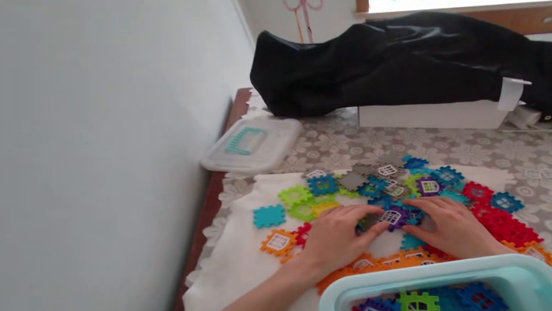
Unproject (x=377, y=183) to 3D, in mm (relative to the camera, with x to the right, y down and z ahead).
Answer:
(181, 62, 429)

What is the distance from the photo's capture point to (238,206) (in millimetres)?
483

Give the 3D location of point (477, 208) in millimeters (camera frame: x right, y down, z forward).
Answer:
(331, 108, 333)

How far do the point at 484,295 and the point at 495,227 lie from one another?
146mm

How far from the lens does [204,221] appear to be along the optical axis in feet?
1.62

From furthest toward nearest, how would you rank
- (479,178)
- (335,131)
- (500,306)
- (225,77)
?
(225,77) → (335,131) → (479,178) → (500,306)

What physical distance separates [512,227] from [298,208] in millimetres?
363

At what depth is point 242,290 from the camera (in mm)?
355

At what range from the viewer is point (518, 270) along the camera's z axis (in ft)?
0.59

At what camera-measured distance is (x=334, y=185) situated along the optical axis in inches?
18.07

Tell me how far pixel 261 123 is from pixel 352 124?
23.7 cm

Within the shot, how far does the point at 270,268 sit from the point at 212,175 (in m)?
0.33

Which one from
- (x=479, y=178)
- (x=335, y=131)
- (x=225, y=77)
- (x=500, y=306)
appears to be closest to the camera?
(x=500, y=306)

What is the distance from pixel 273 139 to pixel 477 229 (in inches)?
20.20

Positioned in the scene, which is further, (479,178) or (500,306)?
(479,178)

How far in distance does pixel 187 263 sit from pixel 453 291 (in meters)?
0.41

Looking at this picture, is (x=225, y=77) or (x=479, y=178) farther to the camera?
(x=225, y=77)

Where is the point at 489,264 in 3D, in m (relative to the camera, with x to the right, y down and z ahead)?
(0.203, 0.137, 0.175)

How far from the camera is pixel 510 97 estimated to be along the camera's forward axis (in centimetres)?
42.2

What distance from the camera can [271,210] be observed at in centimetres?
44.5

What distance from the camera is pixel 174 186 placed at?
562 millimetres

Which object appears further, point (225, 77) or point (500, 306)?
point (225, 77)

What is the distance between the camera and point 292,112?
0.69 m
